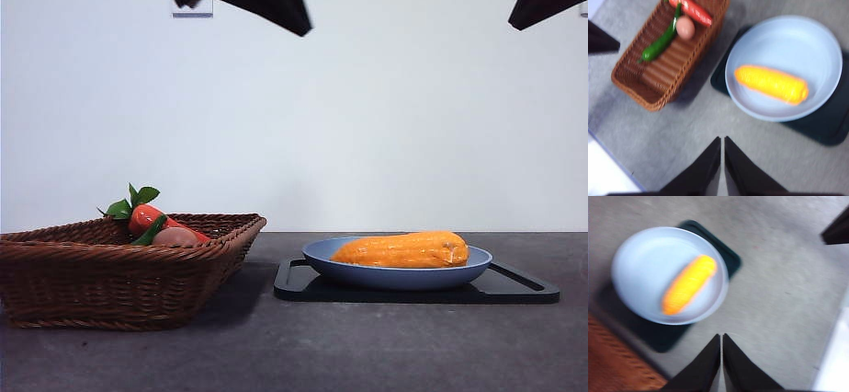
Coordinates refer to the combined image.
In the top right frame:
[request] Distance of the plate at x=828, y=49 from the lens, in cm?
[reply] Approx. 31.8 cm
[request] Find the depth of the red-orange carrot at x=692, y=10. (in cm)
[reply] Approx. 43.3 cm
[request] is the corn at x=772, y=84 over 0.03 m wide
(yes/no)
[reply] Yes
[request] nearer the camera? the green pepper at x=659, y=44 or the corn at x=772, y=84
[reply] The corn
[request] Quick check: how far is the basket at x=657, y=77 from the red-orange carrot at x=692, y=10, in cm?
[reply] Approx. 18.1 cm
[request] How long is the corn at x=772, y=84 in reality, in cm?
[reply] Approx. 13.2 cm
